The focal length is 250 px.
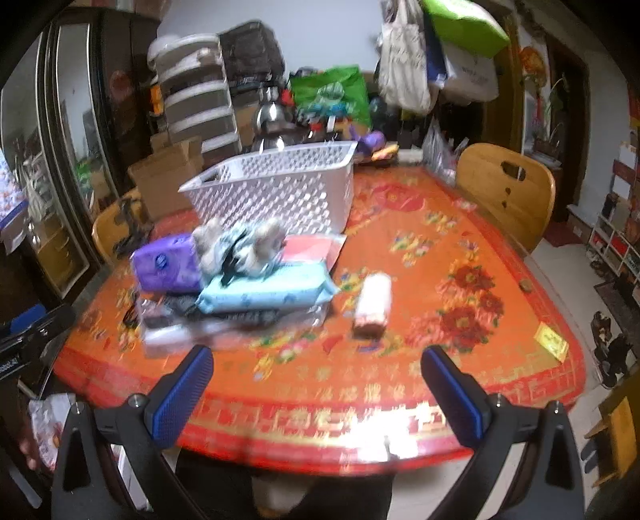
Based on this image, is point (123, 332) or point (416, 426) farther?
point (123, 332)

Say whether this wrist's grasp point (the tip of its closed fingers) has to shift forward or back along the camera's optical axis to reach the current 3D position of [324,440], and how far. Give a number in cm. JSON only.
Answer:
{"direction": "forward", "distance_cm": 3.8}

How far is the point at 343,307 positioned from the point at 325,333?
0.132ft

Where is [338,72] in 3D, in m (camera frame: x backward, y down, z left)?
(-0.902, -0.996, -0.108)

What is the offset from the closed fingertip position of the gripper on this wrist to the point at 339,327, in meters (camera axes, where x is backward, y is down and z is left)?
(-0.128, 0.019, -0.023)

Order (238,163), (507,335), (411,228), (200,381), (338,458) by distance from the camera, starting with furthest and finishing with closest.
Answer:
(238,163) > (411,228) > (507,335) > (338,458) > (200,381)

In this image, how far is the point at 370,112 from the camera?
3.479 ft

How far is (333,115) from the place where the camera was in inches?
40.44

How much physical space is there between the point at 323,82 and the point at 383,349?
1258mm

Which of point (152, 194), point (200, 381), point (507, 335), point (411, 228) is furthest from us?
point (152, 194)

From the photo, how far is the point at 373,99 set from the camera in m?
1.038

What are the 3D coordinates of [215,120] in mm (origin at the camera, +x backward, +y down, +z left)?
(-631, -499, 326)

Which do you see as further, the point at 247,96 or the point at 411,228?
the point at 247,96

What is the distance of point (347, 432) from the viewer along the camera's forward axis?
0.559ft

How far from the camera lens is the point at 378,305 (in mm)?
234

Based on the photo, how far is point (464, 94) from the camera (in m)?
0.588

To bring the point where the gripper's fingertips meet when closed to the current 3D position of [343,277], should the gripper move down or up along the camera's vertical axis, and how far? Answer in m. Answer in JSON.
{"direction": "up", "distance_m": 0.034}

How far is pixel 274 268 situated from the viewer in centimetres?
27.2

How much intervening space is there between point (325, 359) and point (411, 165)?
68.1 centimetres

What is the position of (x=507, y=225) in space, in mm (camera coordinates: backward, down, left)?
(-589, -157, -600)

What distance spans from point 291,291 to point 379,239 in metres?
0.197

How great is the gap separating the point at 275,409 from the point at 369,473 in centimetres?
10.0

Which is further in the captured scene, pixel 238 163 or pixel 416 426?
pixel 238 163

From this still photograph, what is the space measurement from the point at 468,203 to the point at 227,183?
1.587 ft

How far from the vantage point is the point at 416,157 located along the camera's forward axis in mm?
717

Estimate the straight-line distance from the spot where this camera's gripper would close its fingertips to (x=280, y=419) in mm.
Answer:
111

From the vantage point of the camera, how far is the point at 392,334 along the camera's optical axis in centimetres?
24.0
